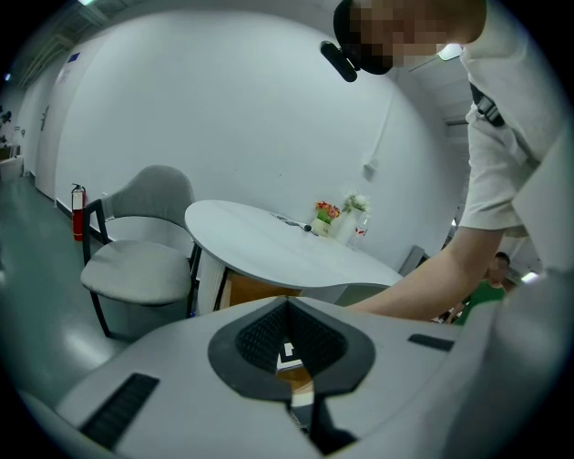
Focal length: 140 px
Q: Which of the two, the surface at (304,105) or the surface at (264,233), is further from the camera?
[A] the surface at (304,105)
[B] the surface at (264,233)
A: A
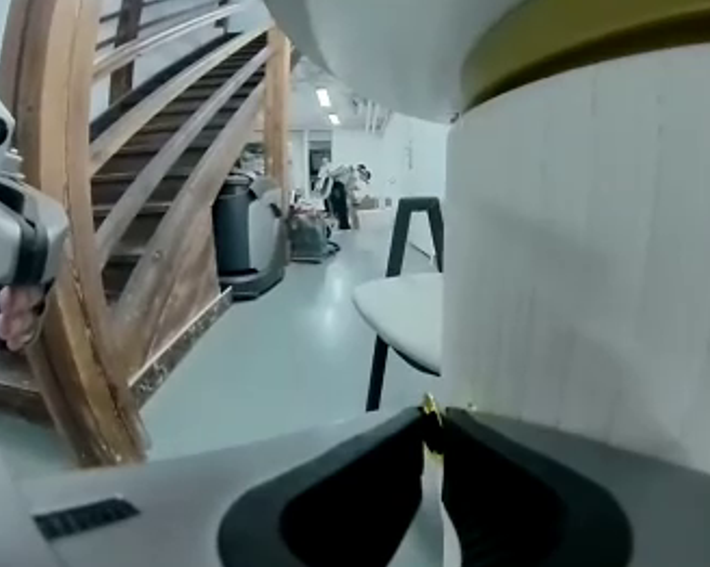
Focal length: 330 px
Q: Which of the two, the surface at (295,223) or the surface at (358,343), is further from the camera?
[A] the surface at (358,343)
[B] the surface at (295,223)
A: B
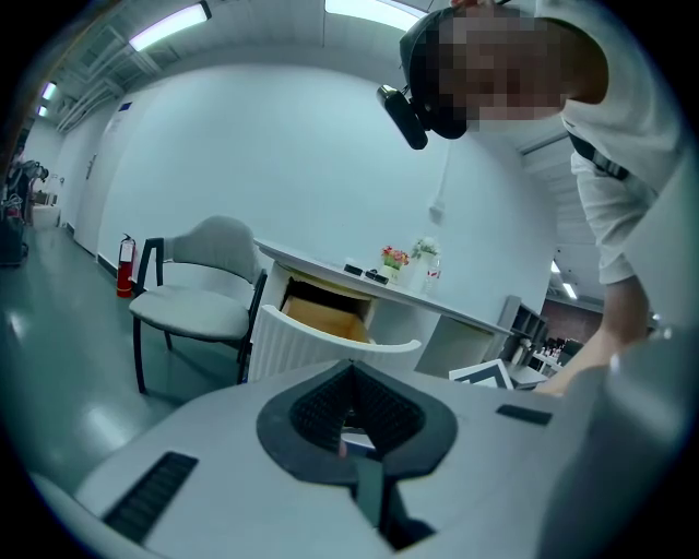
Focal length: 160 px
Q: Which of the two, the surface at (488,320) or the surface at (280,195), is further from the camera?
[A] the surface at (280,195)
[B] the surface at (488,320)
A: B
